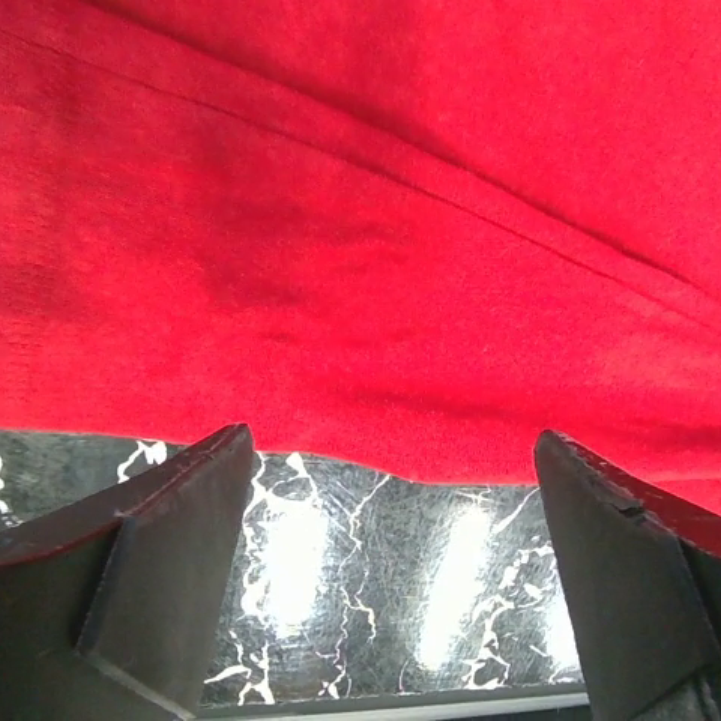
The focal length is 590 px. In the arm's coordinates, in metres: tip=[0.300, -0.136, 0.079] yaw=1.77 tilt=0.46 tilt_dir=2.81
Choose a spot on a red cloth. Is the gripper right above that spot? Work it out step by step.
Red cloth: pixel (410, 236)
Where the gripper would land: (353, 343)
Error right in the picture ≈ 0.020 m
Error up in the picture ≈ 0.036 m
Picture right, in the arm's axes = (cos(yaw), sin(yaw)) = (cos(1.77), sin(1.77)) = (-0.198, 0.980)
Picture up, in the arm's axes = (-sin(yaw), cos(yaw)) = (-0.980, -0.198)
Move = error right × picture right + error up × picture up = 0.020 × (-0.198, 0.980) + 0.036 × (-0.980, -0.198) = (-0.039, 0.012) m
Target = tip + move = (0.300, -0.136) + (-0.039, 0.012) = (0.261, -0.124) m
Length of the move = √((-0.039)² + 0.012²) = 0.041 m
Lined up (within 0.02 m)? 0.041 ≥ 0.02, so no
